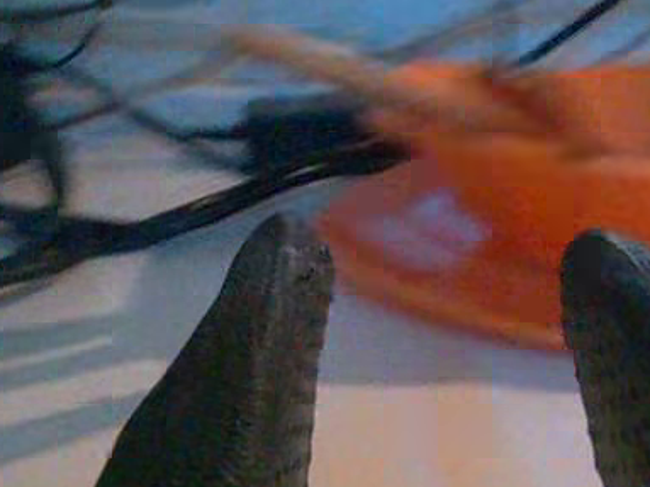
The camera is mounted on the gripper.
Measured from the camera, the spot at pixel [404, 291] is 0.22 m away.
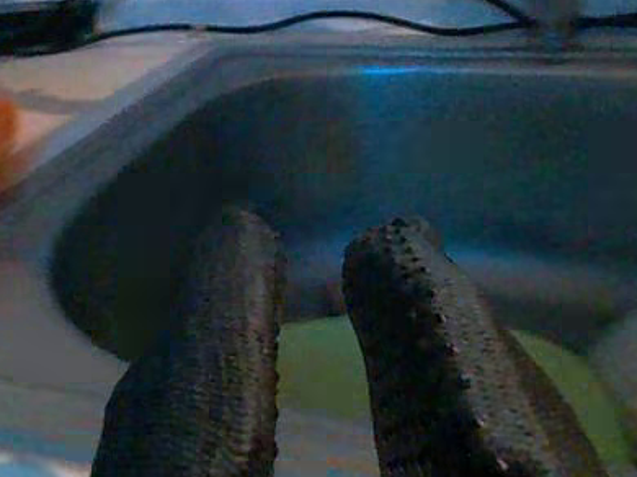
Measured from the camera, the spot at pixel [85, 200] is 0.30 m away.
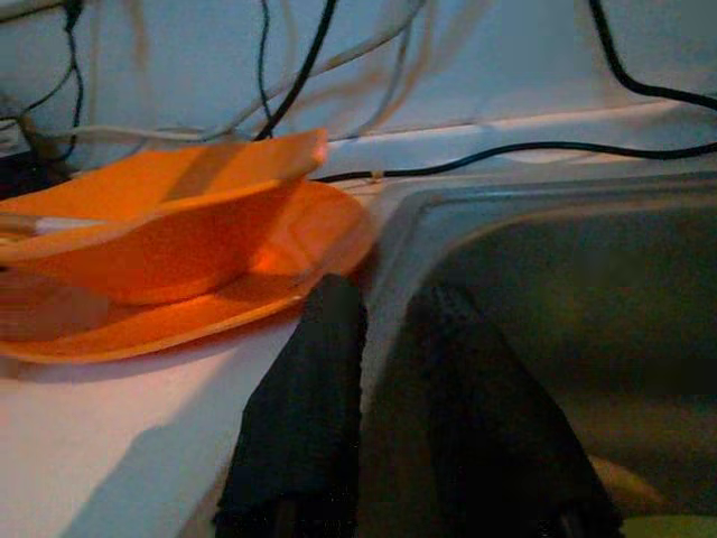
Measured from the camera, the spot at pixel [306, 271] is 0.24 m away.
